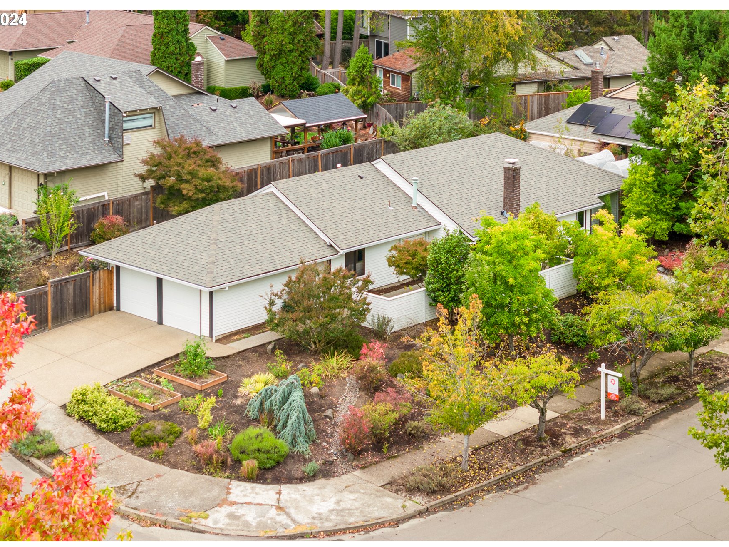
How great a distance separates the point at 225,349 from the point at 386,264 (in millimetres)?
8014

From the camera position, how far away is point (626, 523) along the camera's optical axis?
2074cm

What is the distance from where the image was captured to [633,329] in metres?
28.1

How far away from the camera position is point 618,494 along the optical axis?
72.8 ft

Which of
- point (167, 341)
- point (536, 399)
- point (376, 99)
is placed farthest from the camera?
point (376, 99)

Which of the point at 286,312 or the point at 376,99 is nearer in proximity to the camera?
the point at 286,312

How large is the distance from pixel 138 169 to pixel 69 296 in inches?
450

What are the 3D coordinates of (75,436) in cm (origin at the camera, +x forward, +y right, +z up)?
(2399, -713, -402)

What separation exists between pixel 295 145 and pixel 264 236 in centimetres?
1697

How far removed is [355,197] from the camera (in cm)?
3582

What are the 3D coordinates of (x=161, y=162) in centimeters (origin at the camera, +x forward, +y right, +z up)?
(3740, -781, 427)

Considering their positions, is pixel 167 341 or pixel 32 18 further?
pixel 32 18

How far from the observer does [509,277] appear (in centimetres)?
2748

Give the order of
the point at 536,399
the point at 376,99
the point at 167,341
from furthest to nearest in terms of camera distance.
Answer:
the point at 376,99
the point at 167,341
the point at 536,399

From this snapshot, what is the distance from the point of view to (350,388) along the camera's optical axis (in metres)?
26.9

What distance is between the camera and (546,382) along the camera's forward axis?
2303 cm

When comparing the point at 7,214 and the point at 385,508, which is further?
the point at 7,214

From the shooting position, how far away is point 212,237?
1243 inches

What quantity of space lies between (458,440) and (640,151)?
759 inches

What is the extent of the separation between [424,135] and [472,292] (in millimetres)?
19521

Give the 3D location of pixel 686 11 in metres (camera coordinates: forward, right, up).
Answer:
(37.92, 12.61, 10.23)

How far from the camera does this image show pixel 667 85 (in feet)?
125

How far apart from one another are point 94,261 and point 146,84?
1209 cm
